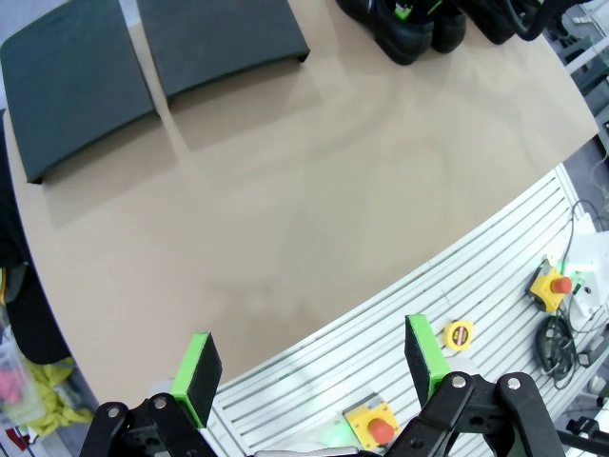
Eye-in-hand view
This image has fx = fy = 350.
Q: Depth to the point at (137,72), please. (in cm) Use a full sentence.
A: Relative to the camera, the point at (137,72) sits at a depth of 39.3 cm.
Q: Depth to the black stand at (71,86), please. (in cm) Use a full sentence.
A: Relative to the camera, the black stand at (71,86) sits at a depth of 37.1 cm.
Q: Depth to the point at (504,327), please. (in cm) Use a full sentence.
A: Relative to the camera, the point at (504,327) sits at a depth of 65.7 cm.
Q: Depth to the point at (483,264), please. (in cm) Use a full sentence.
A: Relative to the camera, the point at (483,264) sits at a depth of 66.7 cm.
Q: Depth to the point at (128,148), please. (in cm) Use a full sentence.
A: Relative to the camera, the point at (128,148) sits at a depth of 45.5 cm.
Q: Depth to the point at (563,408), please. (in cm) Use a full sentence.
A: Relative to the camera, the point at (563,408) sits at a depth of 63.7 cm.
